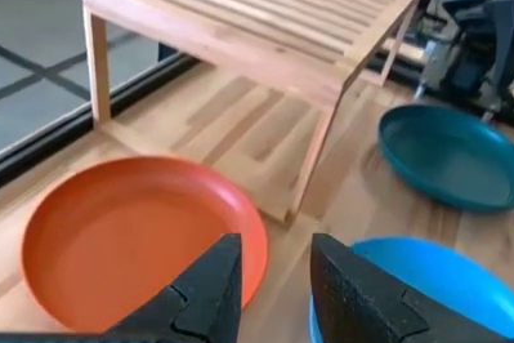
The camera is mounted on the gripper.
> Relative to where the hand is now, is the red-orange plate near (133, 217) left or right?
left
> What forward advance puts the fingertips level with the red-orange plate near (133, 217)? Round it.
about 26cm
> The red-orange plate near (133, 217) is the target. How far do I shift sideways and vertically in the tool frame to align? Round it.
11cm to the left, 11cm down
